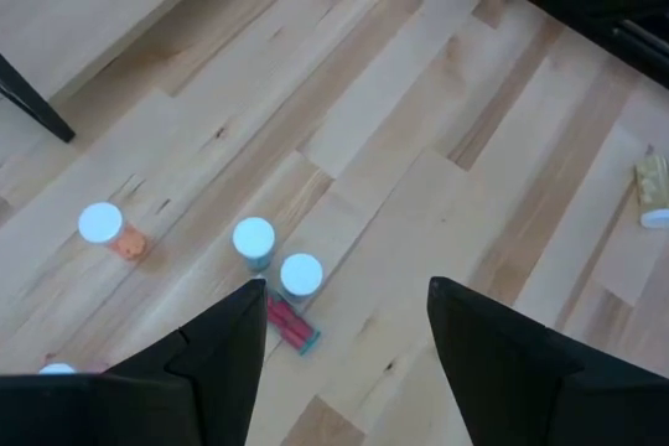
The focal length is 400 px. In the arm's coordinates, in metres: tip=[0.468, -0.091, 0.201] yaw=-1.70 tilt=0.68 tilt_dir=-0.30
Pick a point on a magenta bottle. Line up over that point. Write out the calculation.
Magenta bottle: pixel (290, 325)
Going straight down, the gripper lands at: (290, 337)
Offset right in the picture ≈ -0.001 m
Offset up in the picture ≈ 0.008 m
Picture right, in the arm's axes = (cos(yaw), sin(yaw)) = (cos(-1.70), sin(-1.70)) = (-0.129, -0.992)
Picture up, in the arm's axes = (-sin(yaw), cos(yaw)) = (0.992, -0.129)
Move = offset right × picture right + offset up × picture up = -0.001 × (-0.129, -0.992) + 0.008 × (0.992, -0.129) = (0.008, 0.000) m
Target = tip + move = (0.468, -0.091) + (0.008, 0.000) = (0.476, -0.091) m
Length of the move = √(0.008² + 0.000²) = 0.008 m
Lined up before the move (within 0.02 m)? 0.008 < 0.02, so yes
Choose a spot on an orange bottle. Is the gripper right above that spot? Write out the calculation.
Orange bottle: pixel (100, 228)
Going straight down, the gripper lands at: (290, 337)
Offset right in the picture ≈ -0.124 m
Offset up in the picture ≈ 0.062 m
Picture right, in the arm's axes = (cos(yaw), sin(yaw)) = (cos(-1.70), sin(-1.70)) = (-0.129, -0.992)
Picture up, in the arm's axes = (-sin(yaw), cos(yaw)) = (0.992, -0.129)
Move = offset right × picture right + offset up × picture up = -0.124 × (-0.129, -0.992) + 0.062 × (0.992, -0.129) = (0.077, 0.115) m
Target = tip + move = (0.468, -0.091) + (0.077, 0.115) = (0.545, 0.024) m
Length of the move = √(0.077² + 0.115²) = 0.138 m
Lined up (within 0.02 m)? 0.138 ≥ 0.02, so no
